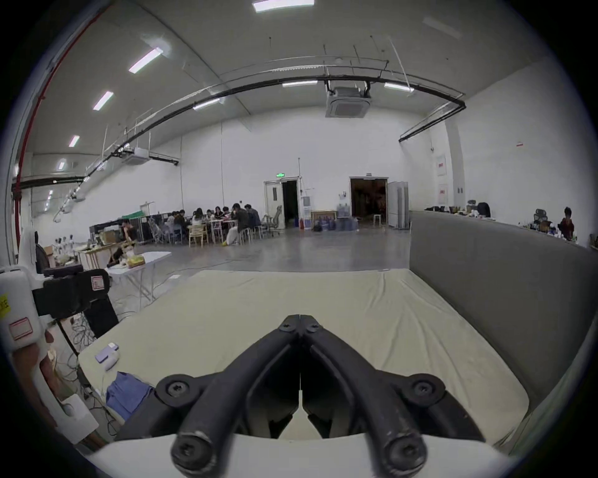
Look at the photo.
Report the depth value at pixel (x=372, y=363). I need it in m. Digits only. 0.5
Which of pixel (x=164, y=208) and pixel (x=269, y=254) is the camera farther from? pixel (x=164, y=208)
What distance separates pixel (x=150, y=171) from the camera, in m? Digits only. 7.3
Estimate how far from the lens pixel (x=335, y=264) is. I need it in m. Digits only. 3.2
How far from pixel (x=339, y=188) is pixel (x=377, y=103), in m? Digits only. 4.2
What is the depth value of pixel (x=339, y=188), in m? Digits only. 6.8
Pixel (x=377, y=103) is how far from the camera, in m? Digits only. 5.5
